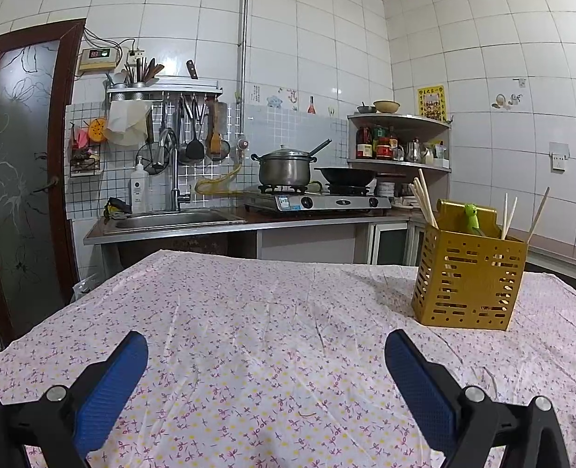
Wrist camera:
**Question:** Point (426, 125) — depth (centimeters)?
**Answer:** 176.0

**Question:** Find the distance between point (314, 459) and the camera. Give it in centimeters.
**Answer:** 14.9

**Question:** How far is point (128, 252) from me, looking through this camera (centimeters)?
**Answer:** 86.9

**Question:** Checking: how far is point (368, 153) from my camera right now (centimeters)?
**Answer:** 189.8

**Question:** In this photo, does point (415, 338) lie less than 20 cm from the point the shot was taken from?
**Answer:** no

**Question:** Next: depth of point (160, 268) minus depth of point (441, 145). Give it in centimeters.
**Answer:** -126.2

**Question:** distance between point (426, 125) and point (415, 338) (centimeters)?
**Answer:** 189.1

